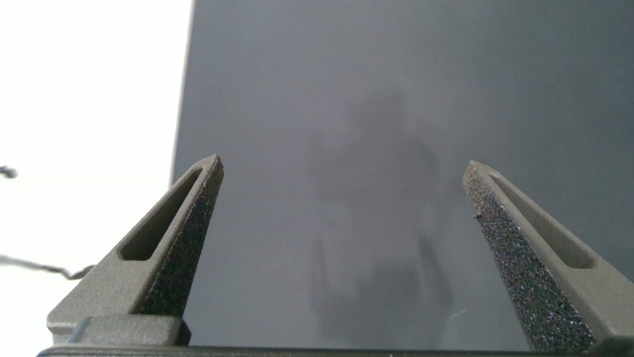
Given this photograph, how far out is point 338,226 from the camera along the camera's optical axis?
32.5 cm

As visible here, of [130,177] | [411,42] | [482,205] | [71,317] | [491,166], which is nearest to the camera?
[71,317]

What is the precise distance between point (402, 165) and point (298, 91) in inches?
5.69

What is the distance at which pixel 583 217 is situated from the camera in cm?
28.2

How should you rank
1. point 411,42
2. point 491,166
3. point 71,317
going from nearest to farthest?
point 71,317 → point 491,166 → point 411,42

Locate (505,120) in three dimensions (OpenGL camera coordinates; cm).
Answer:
(18.7, 5.7, -31.7)

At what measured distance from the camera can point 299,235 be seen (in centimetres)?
33.1

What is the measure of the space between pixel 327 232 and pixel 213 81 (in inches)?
9.15

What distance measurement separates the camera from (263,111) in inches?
14.65

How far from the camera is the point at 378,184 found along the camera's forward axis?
326 millimetres

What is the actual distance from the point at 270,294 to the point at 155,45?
0.357 metres

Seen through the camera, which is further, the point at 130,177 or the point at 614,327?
the point at 130,177

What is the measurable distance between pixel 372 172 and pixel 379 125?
0.051 m

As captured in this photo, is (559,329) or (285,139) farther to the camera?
(285,139)

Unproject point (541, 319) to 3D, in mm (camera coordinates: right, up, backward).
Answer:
(57, -36, -81)

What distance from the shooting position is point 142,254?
0.082 metres

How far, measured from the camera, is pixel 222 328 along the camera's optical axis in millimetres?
326

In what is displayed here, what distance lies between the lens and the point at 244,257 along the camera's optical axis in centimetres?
33.7

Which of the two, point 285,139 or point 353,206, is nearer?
point 353,206

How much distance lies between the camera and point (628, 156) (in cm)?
28.7

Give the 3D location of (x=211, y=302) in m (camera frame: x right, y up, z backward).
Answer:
(-0.110, -0.130, -0.334)

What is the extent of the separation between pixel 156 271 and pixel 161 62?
420 mm
